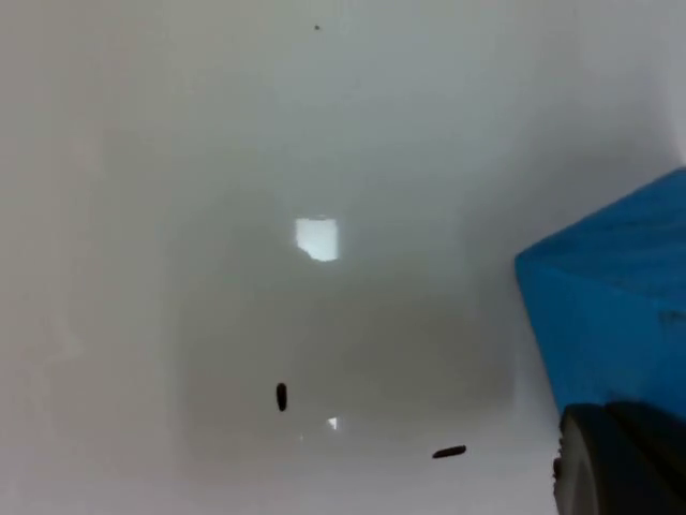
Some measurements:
### How far apart, point to point, are the point at <8, 344> and the point at <145, 119> (millimetres)?
44

### How much distance separates the camera from the point at <145, 119> (millimetres)?
113

### Report the depth value at the point at <8, 344>. Use millimetres.
110

